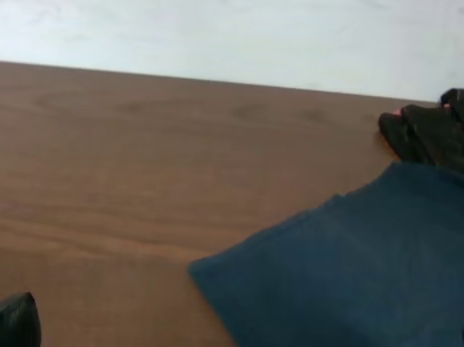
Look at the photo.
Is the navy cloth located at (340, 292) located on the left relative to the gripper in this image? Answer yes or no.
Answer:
No
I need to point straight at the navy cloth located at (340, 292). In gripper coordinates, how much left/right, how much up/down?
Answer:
Right 6.4 centimeters and down 13.8 centimeters
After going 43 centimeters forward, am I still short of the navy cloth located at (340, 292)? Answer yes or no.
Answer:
No
